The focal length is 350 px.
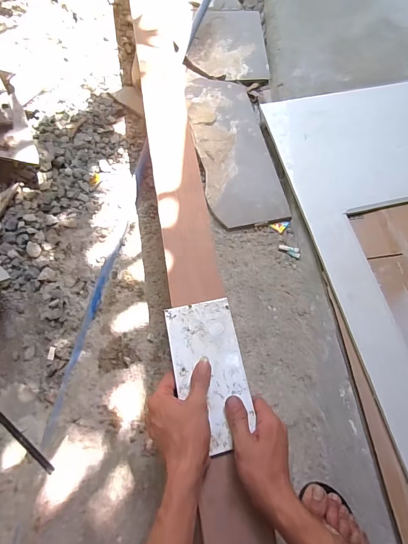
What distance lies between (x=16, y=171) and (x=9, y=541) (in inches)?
27.27

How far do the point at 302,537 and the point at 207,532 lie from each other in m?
0.122

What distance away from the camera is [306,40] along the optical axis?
3.124 ft

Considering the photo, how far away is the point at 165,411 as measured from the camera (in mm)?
470

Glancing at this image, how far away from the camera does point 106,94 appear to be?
3.098 feet

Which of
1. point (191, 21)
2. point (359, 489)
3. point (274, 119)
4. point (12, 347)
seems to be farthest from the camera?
point (191, 21)

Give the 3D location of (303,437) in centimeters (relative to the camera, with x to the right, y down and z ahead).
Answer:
(16.4, 26.5, 60.3)

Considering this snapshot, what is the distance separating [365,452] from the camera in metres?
0.593

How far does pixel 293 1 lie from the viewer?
1010mm

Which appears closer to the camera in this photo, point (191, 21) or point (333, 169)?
point (333, 169)

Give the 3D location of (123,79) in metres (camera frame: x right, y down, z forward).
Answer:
(-0.228, -0.548, 0.958)

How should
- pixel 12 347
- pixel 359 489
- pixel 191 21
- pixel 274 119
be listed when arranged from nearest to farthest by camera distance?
pixel 359 489
pixel 12 347
pixel 274 119
pixel 191 21

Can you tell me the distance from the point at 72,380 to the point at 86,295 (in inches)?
6.09

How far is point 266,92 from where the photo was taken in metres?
0.936

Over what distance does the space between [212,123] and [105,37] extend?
53.8 cm

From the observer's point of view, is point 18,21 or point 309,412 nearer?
point 309,412

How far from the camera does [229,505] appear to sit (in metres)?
0.484

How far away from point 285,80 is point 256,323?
677 millimetres

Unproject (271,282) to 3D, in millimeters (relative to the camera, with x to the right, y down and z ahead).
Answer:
(137, 18, 704)

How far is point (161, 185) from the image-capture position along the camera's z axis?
2.110 ft

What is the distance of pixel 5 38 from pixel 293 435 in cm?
129.4

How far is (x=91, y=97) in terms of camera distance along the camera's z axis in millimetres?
940

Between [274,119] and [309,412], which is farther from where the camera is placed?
[274,119]
